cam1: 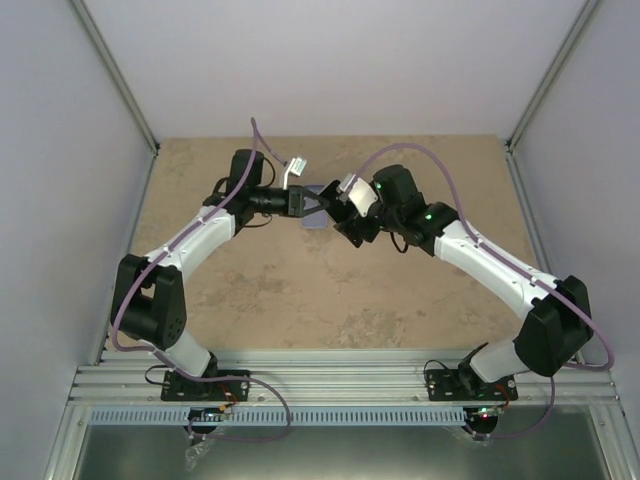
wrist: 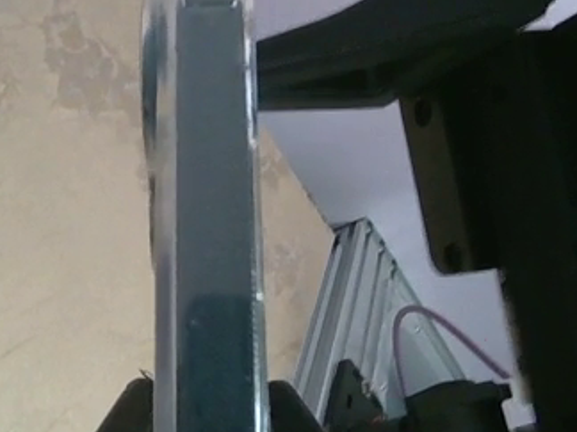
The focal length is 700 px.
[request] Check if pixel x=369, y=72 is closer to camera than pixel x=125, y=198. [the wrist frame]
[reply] yes
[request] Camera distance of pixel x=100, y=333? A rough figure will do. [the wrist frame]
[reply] 0.40 meters
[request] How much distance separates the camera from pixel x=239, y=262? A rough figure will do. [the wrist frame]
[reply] 0.07 meters
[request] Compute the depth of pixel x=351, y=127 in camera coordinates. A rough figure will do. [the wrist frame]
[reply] 0.76 meters
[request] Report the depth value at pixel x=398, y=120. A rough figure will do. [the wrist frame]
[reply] 0.75 meters
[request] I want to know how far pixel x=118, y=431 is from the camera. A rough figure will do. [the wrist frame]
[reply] 0.07 meters
